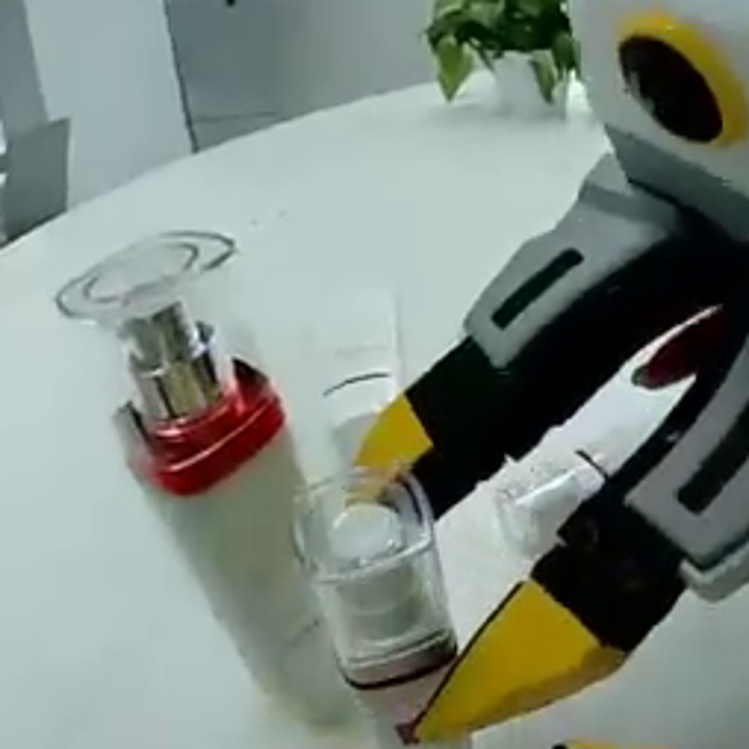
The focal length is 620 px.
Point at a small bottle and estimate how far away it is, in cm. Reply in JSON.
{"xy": [364, 526], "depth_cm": 12.5}
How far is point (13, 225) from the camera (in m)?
1.758
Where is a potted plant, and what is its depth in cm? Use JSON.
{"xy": [502, 16], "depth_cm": 85.6}
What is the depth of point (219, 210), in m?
0.717
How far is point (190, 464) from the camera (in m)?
0.132
